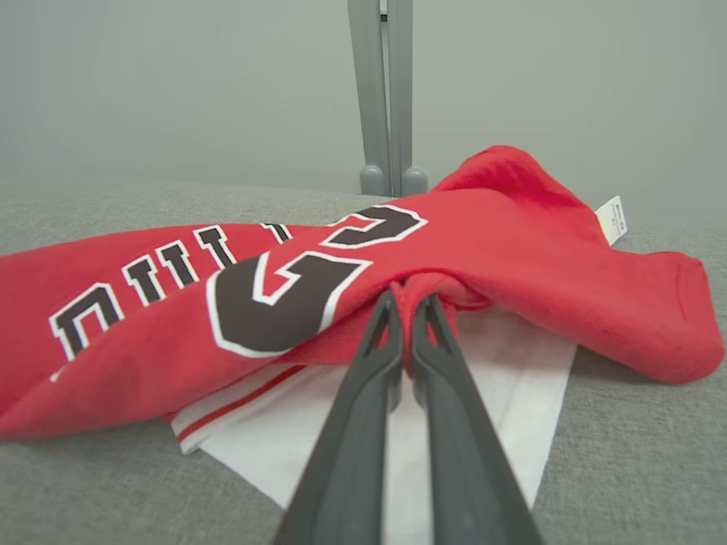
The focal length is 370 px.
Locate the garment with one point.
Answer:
[516, 250]

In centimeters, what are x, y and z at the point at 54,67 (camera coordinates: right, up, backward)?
(-49.1, 32.5, -60.3)

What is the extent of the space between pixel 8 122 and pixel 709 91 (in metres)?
1.113

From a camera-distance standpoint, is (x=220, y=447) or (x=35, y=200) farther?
(x=35, y=200)

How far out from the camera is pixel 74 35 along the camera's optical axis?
21.92 inches

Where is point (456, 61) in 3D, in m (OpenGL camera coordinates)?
(0.115, 0.263, -0.453)

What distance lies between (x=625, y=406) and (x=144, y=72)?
2.320 feet

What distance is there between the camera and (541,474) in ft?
0.469

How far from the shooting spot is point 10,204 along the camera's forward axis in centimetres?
34.1

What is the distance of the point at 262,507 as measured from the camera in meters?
0.144

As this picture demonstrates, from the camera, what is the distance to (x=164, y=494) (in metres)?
0.150

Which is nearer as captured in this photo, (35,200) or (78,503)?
(78,503)

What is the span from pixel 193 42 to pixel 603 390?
0.620m

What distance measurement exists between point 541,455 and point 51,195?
17.04 inches

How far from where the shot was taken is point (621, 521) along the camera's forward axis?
0.424 feet

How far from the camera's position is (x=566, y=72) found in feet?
1.400

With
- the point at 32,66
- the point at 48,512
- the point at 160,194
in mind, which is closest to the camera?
the point at 48,512

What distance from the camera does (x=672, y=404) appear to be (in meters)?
0.159
